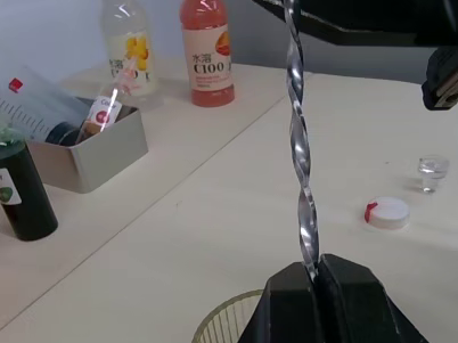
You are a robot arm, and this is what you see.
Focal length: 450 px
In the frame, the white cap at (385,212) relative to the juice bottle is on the right.
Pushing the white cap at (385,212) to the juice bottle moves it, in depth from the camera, farther
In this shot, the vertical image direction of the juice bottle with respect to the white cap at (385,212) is up.
